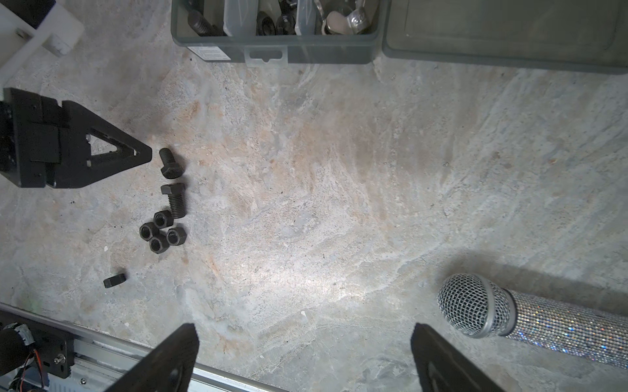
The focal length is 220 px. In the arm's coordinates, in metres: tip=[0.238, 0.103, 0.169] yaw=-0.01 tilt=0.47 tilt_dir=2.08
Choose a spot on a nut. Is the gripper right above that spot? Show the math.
Nut: at (177, 234)
Where the gripper would land: (335, 248)
Error right in the image ≈ -0.199 m
Error up in the image ≈ 0.010 m
Image right, in the arm's axes = (cos(yaw), sin(yaw)) = (cos(-0.01), sin(-0.01)) = (1.000, -0.010)
Image up, in the arm's axes = (-sin(yaw), cos(yaw)) = (0.010, 1.000)
Move = error right * image right + error up * image up = -0.199 * (1.000, -0.010) + 0.010 * (0.010, 1.000) = (-0.199, 0.012) m
Target = tip + move = (0.238, 0.103) + (-0.199, 0.012) = (0.039, 0.115) m
Length of the move = sqrt((-0.199)^2 + 0.012^2) = 0.199 m
Lined up (within 0.02 m)? 0.199 >= 0.02, so no
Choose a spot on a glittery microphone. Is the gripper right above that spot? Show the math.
Glittery microphone: at (485, 309)
Where the gripper would land: (335, 248)
Error right in the image ≈ 0.125 m
Error up in the image ≈ -0.030 m
Image right, in the arm's axes = (cos(yaw), sin(yaw)) = (cos(-0.01), sin(-0.01)) = (1.000, -0.010)
Image up, in the arm's axes = (-sin(yaw), cos(yaw)) = (0.010, 1.000)
Move = error right * image right + error up * image up = 0.125 * (1.000, -0.010) + (-0.030) * (0.010, 1.000) = (0.125, -0.031) m
Target = tip + move = (0.238, 0.103) + (0.125, -0.031) = (0.363, 0.072) m
Length of the move = sqrt(0.125^2 + (-0.031)^2) = 0.129 m
Lined up (within 0.02 m)? 0.129 >= 0.02, so no
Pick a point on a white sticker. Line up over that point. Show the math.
White sticker: at (208, 52)
Where the gripper would land: (335, 248)
Error right in the image ≈ -0.130 m
Error up in the image ≈ 0.196 m
Image right, in the arm's axes = (cos(yaw), sin(yaw)) = (cos(-0.01), sin(-0.01)) = (1.000, -0.010)
Image up, in the arm's axes = (-sin(yaw), cos(yaw)) = (0.010, 1.000)
Move = error right * image right + error up * image up = -0.130 * (1.000, -0.010) + 0.196 * (0.010, 1.000) = (-0.128, 0.197) m
Target = tip + move = (0.238, 0.103) + (-0.128, 0.197) = (0.110, 0.300) m
Length of the move = sqrt((-0.128)^2 + 0.197^2) = 0.235 m
Already lined up (within 0.02 m)? 0.235 >= 0.02, so no
